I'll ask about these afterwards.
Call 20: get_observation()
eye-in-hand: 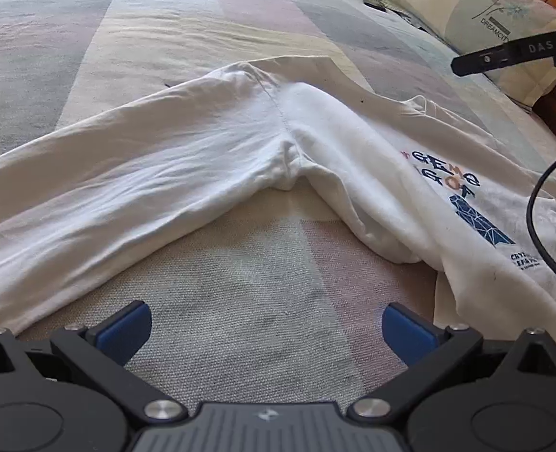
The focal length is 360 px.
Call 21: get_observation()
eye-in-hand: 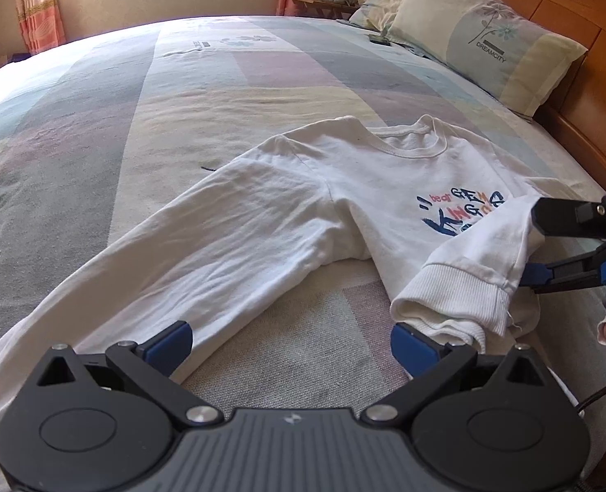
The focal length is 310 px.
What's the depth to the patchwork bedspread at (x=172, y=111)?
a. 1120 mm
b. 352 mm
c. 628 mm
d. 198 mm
b

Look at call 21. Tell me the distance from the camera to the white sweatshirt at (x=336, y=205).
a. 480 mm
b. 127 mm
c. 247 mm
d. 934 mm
c

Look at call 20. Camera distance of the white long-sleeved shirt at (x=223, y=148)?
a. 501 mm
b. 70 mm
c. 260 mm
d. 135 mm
c

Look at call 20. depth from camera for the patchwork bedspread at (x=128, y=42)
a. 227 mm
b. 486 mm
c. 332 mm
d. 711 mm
c

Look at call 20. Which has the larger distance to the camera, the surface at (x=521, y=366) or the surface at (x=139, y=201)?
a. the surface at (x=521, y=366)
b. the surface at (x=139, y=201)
b

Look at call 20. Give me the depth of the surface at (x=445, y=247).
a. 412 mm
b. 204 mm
b

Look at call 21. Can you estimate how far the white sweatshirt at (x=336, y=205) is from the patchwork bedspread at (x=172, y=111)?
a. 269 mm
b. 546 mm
a

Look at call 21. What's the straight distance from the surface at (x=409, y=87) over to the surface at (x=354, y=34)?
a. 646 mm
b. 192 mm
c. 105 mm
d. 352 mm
a

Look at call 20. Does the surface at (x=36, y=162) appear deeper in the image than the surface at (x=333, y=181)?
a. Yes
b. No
b

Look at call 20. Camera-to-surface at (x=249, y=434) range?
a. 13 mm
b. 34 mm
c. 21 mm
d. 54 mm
d

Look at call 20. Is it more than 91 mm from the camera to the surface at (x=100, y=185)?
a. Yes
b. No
a

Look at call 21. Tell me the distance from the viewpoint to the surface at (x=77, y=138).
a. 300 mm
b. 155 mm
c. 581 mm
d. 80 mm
a

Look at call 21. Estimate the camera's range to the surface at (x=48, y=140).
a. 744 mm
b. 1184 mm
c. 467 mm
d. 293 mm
d

